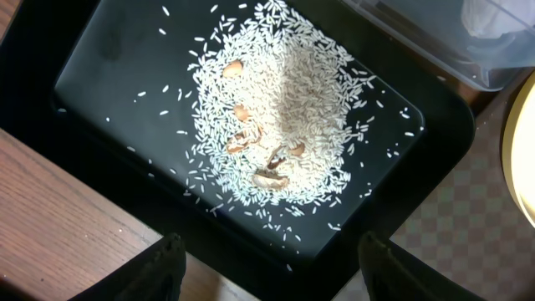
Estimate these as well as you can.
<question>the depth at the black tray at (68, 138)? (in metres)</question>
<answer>Looks like 0.200 m.</answer>
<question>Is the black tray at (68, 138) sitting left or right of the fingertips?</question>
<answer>left</answer>
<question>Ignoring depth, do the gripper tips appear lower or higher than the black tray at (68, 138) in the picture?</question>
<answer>The gripper tips are lower in the picture.</answer>
